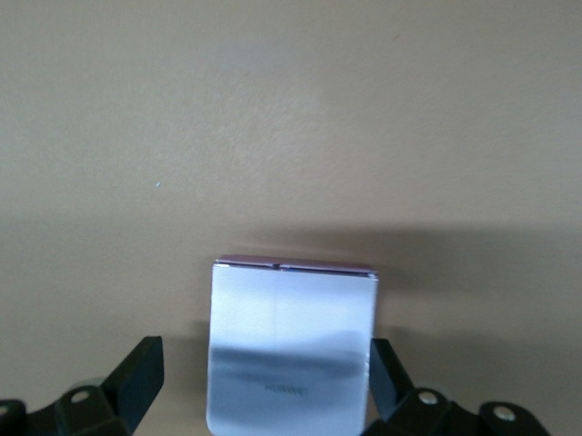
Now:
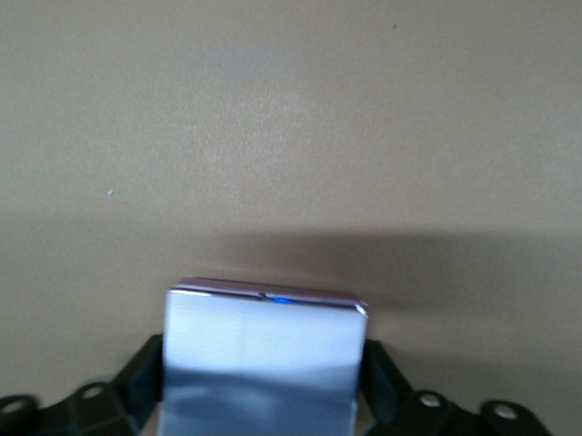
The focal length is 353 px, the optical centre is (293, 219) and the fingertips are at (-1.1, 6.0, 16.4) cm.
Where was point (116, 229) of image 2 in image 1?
[163, 215]
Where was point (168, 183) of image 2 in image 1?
[206, 175]
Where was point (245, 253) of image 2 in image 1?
[273, 234]
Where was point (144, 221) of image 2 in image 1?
[186, 208]
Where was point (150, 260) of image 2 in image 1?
[192, 241]
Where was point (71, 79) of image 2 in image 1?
[123, 89]
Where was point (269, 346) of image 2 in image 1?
[296, 317]
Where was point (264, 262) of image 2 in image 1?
[289, 242]
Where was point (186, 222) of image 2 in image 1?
[222, 208]
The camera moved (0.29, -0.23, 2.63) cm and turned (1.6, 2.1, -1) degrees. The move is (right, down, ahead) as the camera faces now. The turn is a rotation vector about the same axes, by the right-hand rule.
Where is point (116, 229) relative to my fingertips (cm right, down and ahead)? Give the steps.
Same point in image 1: (163, 215)
Lens distortion: small
Corrected for the turn = (163, 215) rotated by (-1.6, -2.1, 1) degrees = (148, 222)
Shift in x = 148 - 116 = 32 px
Pixels from centre = 148 - 293 = -145 px
Depth = (focal length * move right - pixels from centre * move ahead) / shift = (353 * 0.29 - (-145) * 2.63) / 32 = (102.37 - (-381.35)) / 32 = 483.72 / 32 = 15.1 cm
Right of the camera = (x - centre x) * depth / focal length = (116 - 293) * 15.1 / 353 = -7.6 cm
Down from the camera = (y - centre y) * depth / focal length = (229 - 219) * 15.1 / 353 = 0.4 cm
From the fingertips = (right, down, depth) - fingertips = (-7.6, 0.4, 15.1) - (-1.1, 6.0, 16.4) = (-6.5, -5.6, -1.3) cm
Between the fingers? no
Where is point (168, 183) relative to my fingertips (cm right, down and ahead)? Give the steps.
Same point in image 1: (206, 175)
Lens distortion: small
Corrected for the turn = (206, 175) rotated by (-1.6, -2.1, 1) degrees = (193, 183)
Shift in x = 193 - 168 = 25 px
Pixels from centre = 193 - 293 = -100 px
Depth = (focal length * move right - pixels from centre * move ahead) / shift = (353 * 0.29 - (-100) * 2.63) / 25 = (102.37 - (-263)) / 25 = 365.37 / 25 = 14.6 cm
Right of the camera = (x - centre x) * depth / focal length = (168 - 293) * 14.6 / 353 = -5.2 cm
Down from the camera = (y - centre y) * depth / focal length = (183 - 219) * 14.6 / 353 = -1.5 cm
From the fingertips = (right, down, depth) - fingertips = (-5.2, -1.5, 14.6) - (-1.1, 6.0, 16.4) = (-4.1, -7.5, -1.8) cm
Between the fingers? no
